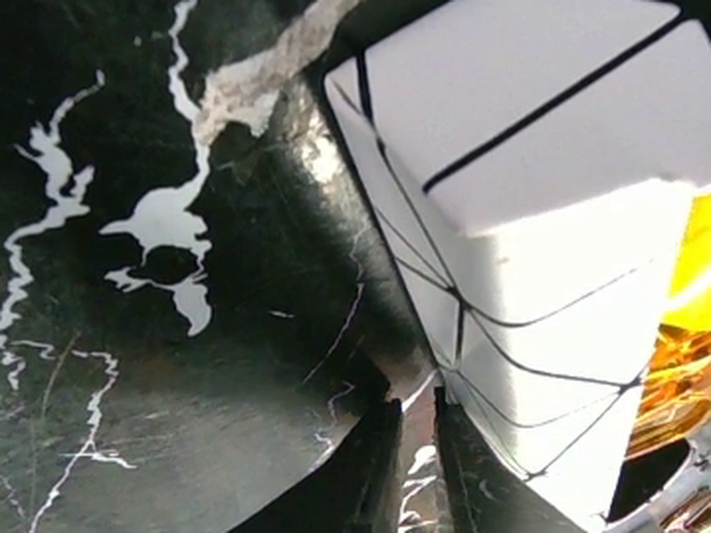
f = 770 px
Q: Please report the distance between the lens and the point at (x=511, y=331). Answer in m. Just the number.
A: 0.08
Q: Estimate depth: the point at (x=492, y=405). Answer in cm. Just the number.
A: 10
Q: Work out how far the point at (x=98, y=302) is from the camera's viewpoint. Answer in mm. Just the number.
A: 85
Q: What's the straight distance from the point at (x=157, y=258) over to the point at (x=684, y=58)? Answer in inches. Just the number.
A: 2
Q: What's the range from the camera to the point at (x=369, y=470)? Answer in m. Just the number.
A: 0.11
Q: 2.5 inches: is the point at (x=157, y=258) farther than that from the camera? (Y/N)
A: Y
